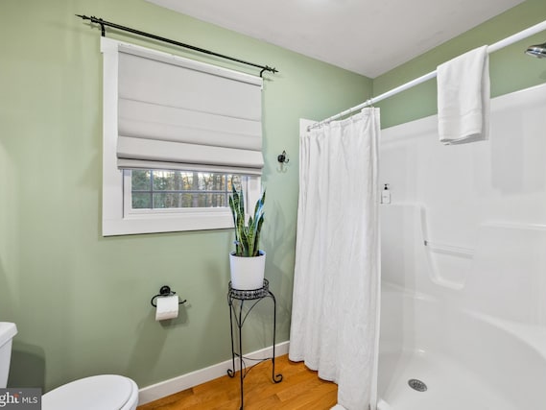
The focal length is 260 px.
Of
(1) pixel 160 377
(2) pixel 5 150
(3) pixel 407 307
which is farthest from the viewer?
(3) pixel 407 307

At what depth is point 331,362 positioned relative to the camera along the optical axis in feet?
5.70

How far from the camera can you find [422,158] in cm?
204

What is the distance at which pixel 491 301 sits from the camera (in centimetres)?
161

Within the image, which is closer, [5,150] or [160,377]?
[5,150]

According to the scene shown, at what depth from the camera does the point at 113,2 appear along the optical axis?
152 centimetres

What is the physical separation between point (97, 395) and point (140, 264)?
64 centimetres

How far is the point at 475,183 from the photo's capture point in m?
1.72

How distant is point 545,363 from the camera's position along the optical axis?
124 cm

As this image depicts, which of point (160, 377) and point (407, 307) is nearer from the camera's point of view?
point (160, 377)

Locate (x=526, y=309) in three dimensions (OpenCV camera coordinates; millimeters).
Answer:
(1475, 608, 1456)

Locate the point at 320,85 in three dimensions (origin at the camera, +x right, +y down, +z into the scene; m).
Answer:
(0.41, -1.02, 2.21)

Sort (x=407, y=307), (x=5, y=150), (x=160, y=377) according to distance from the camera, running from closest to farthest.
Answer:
(x=5, y=150), (x=160, y=377), (x=407, y=307)

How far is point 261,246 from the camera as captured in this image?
194cm

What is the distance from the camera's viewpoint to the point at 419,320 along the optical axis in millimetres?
1956

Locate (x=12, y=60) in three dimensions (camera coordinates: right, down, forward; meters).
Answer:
(-1.29, -0.72, 1.34)

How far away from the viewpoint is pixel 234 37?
73.0 inches

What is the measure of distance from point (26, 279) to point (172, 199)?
2.70 feet

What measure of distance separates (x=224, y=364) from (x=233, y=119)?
5.62 feet

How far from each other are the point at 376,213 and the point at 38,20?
2058 millimetres

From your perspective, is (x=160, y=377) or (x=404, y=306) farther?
(x=404, y=306)

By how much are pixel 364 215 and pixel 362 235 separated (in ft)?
0.39

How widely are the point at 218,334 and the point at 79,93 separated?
1698 mm
